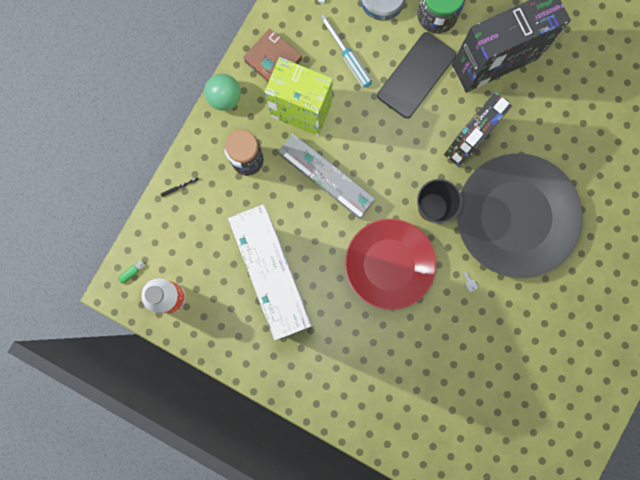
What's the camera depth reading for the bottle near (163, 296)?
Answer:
I'd say 1.34 meters.
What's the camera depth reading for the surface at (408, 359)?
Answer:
I'd say 1.46 meters.
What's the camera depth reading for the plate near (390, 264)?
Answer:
I'd say 1.48 meters.
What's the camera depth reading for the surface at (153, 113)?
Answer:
I'd say 2.27 meters.
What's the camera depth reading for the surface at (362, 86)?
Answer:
I'd say 1.51 meters.
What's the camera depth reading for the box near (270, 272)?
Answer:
I'd say 1.17 meters.
